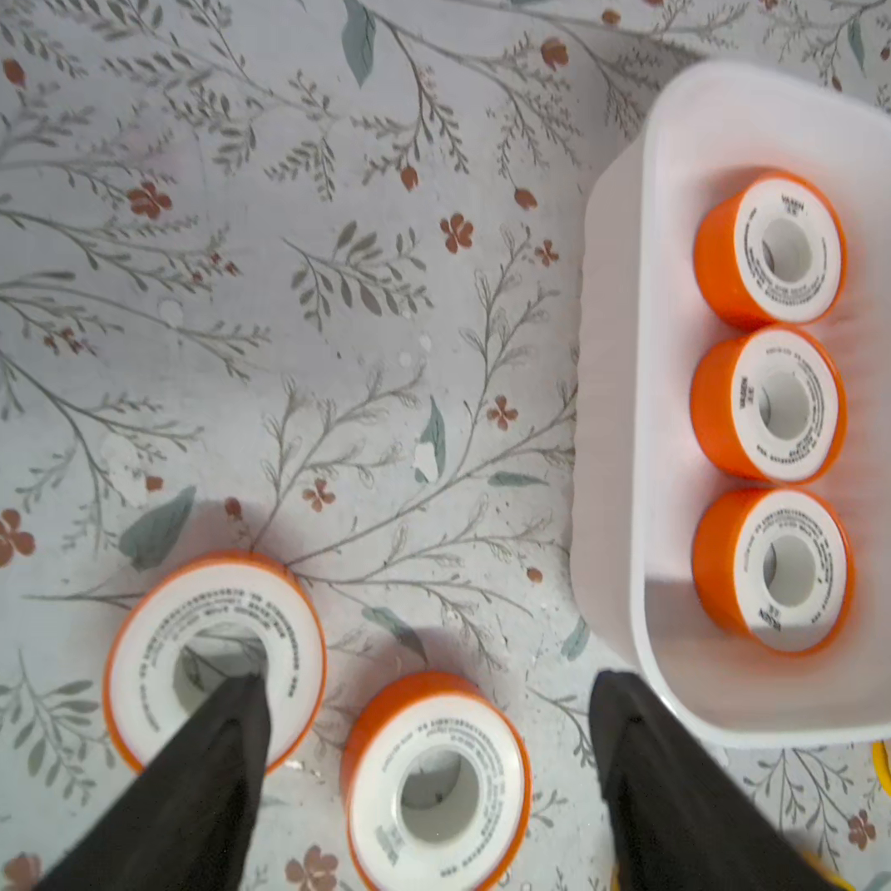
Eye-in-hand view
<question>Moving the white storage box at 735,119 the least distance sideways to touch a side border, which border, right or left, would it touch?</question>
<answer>Right.</answer>
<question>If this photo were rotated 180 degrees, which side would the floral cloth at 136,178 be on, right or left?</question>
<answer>Right.</answer>
